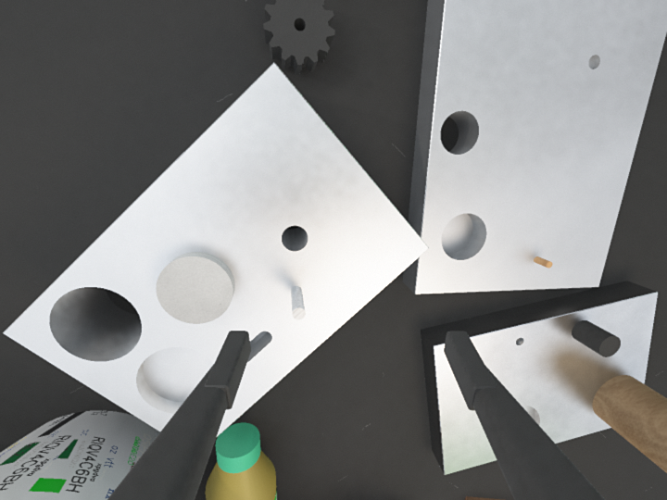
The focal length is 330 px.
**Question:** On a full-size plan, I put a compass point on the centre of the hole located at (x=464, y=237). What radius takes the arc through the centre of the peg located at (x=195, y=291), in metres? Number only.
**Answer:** 0.161

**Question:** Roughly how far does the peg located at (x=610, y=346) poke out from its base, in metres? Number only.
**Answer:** 0.023

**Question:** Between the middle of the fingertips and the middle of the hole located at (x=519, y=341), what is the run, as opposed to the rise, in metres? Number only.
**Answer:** 0.168

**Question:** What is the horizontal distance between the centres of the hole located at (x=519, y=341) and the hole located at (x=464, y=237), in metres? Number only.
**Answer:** 0.099

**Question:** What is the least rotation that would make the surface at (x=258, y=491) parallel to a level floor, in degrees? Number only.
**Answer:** 48

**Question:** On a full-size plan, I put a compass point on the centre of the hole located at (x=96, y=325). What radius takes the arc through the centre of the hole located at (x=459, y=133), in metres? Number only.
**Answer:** 0.223

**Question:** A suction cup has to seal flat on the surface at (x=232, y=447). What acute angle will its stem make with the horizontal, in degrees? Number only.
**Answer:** 0

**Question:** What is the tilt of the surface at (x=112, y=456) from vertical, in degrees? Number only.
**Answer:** 12

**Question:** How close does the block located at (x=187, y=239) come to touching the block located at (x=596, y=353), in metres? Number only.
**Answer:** 0.077

